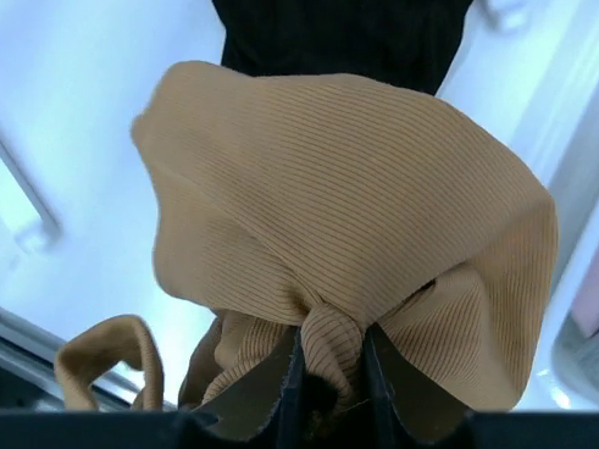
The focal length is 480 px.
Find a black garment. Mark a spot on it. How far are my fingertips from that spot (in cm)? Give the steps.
Where the fingertips would meet: at (335, 331), depth ≈ 14.9 cm
Black garment: at (387, 26), depth ≈ 38.1 cm
Forward = object depth - fingertip depth = 38.1 - 14.9 = 23.2 cm
Right of the fingertips ≈ 3.8 cm
Down from the fingertips ≈ -21.4 cm
Straight-line distance = sqrt(forward^2 + right^2 + down^2) = sqrt(23.2^2 + 3.8^2 + (-21.4)^2) = 31.8 cm
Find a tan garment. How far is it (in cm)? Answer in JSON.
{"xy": [321, 197], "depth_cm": 13.7}
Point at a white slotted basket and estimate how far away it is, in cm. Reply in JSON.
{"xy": [582, 190], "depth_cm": 43.4}
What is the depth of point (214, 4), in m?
0.421
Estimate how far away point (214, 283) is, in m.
0.153
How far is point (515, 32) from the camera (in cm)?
44.0
